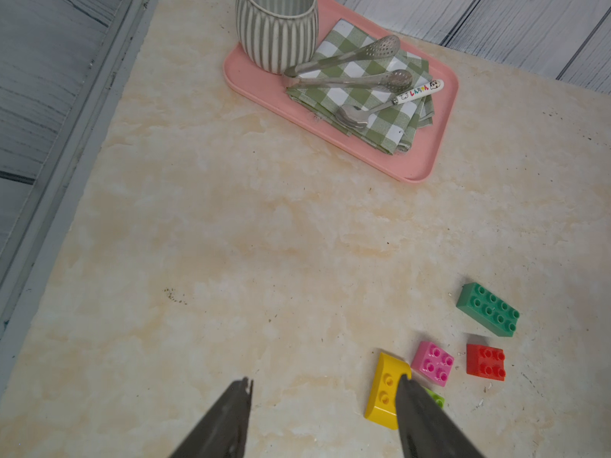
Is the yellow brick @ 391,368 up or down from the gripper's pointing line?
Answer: down
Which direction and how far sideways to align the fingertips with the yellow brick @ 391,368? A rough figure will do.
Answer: right 8 centimetres
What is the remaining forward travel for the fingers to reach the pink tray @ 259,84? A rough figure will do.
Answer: ~32 centimetres
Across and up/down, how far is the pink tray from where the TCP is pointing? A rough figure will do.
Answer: left 8 centimetres and up 11 centimetres
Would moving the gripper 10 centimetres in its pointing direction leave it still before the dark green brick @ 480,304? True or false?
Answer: true
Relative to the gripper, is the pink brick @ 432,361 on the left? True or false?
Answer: false
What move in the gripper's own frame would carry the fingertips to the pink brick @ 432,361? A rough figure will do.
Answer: right 12 centimetres, down 14 centimetres and forward 13 centimetres
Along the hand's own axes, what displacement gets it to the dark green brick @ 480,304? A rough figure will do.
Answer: right 19 centimetres, down 10 centimetres and forward 17 centimetres
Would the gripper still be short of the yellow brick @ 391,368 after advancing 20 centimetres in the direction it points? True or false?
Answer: false
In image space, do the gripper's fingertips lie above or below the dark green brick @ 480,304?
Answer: below
